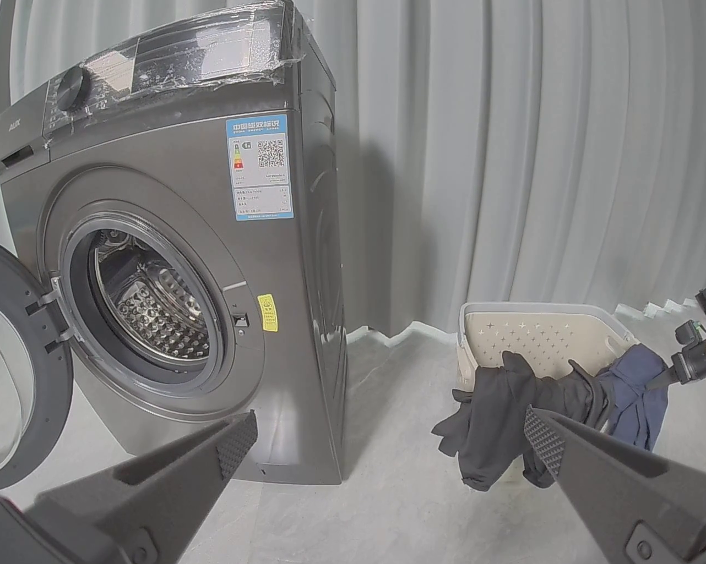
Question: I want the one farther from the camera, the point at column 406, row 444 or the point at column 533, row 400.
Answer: Farther: the point at column 406, row 444

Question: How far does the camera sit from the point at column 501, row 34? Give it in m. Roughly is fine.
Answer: Approximately 0.61 m.

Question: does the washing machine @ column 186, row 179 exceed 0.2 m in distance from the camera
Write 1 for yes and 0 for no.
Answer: 1

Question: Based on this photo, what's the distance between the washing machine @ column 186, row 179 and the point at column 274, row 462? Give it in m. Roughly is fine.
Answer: 0.54 m

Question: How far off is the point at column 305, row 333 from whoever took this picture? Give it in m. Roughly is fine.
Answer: 0.38 m, roughly.

